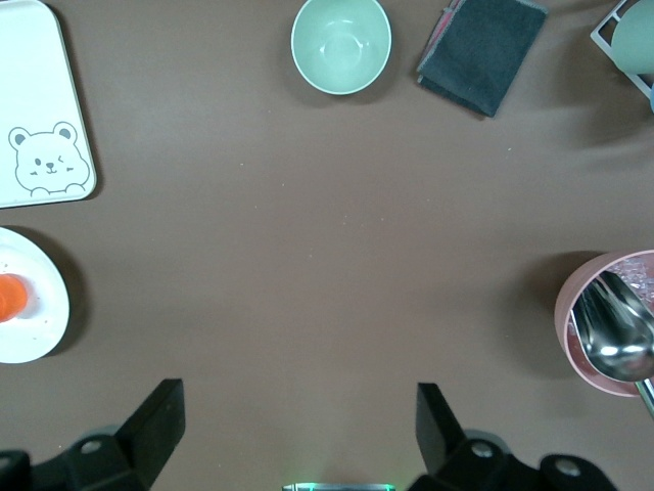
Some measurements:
metal ladle (x, y) = (614, 331)
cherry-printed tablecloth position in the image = Not in frame
